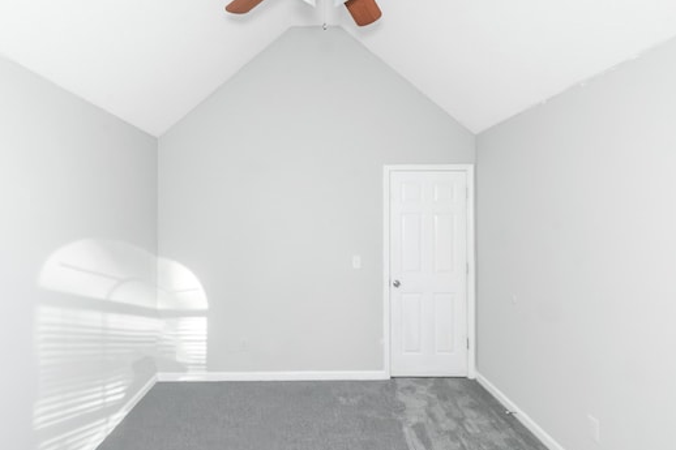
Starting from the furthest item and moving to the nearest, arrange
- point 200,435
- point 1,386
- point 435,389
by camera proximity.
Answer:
point 435,389 > point 200,435 > point 1,386

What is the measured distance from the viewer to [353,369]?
4.30m

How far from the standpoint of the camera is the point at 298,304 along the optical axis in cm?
427

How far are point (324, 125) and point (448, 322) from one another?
2272 mm

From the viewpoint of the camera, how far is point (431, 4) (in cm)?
293

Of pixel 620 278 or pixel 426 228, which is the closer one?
pixel 620 278

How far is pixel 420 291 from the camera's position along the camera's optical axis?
14.4 feet

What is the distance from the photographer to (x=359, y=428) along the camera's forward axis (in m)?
3.27

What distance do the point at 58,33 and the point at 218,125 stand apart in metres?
2.10

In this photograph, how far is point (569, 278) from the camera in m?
2.85

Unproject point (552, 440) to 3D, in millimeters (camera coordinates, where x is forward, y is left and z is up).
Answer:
(3002, -1397, -1407)

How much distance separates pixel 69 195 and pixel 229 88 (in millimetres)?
2078

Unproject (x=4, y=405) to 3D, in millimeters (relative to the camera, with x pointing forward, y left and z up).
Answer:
(1988, 1562, -843)

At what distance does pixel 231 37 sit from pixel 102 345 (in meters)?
2.54

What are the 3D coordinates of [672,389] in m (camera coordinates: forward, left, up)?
(2.06, -1.48, -0.73)

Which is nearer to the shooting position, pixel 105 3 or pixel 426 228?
pixel 105 3

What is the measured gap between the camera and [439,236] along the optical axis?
4384 mm

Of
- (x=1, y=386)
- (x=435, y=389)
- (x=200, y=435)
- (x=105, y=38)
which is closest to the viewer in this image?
(x=1, y=386)

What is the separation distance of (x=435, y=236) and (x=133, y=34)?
10.2 ft

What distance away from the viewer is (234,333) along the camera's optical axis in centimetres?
420

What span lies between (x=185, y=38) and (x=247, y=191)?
157cm

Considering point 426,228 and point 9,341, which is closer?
point 9,341

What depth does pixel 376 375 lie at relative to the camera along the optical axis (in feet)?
14.1
